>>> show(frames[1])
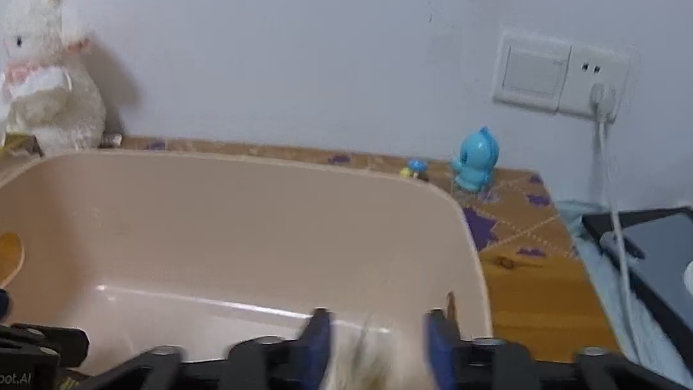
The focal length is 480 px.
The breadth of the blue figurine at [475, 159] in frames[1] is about 45 mm.
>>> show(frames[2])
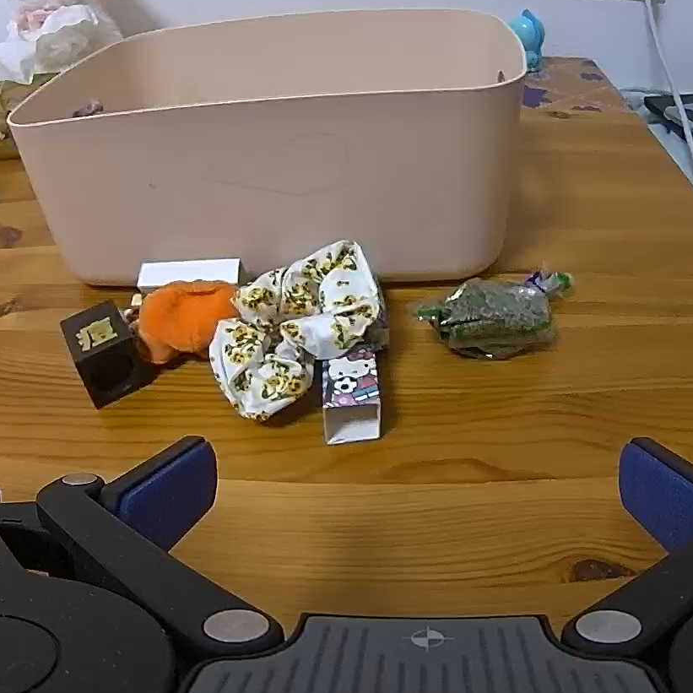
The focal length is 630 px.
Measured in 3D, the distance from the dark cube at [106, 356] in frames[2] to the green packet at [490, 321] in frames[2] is 182 mm.
